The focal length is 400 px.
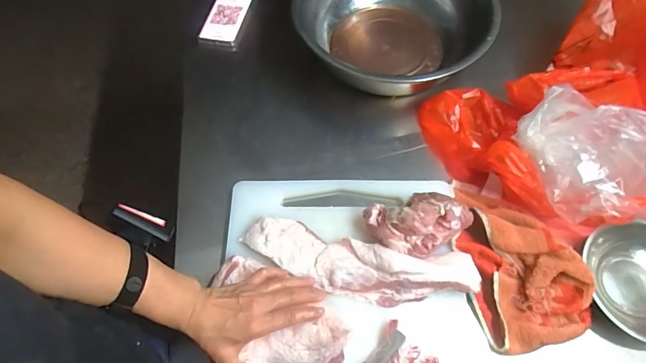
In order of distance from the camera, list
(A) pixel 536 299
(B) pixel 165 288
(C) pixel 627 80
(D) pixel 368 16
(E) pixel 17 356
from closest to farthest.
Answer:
(E) pixel 17 356 < (B) pixel 165 288 < (A) pixel 536 299 < (C) pixel 627 80 < (D) pixel 368 16

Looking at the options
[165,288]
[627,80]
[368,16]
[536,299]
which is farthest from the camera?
[368,16]

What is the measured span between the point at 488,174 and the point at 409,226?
0.164m

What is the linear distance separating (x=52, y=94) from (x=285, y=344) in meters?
1.789

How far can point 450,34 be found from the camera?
2.302 ft

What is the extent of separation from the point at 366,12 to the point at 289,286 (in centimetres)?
53.8

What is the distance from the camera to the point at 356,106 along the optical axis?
28.56 inches

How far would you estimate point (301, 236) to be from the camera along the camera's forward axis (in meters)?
0.560

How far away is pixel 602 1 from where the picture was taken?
572 millimetres

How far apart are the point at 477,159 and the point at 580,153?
0.129 metres

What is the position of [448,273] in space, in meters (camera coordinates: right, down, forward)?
(0.160, 0.117, 0.513)

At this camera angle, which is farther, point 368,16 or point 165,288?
point 368,16

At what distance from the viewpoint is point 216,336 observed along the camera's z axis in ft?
1.497

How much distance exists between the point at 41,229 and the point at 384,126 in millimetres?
550

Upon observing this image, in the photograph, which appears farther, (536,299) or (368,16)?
(368,16)

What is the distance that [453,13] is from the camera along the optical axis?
2.279ft

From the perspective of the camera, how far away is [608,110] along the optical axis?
49.6 centimetres

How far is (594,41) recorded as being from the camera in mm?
587

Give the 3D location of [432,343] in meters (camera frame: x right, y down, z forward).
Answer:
(0.145, 0.213, 0.529)

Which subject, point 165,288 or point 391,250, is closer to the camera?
point 165,288

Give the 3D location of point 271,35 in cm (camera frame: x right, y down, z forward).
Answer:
(-8.6, -24.5, 67.4)

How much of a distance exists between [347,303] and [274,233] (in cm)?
13.8

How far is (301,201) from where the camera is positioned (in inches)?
24.60
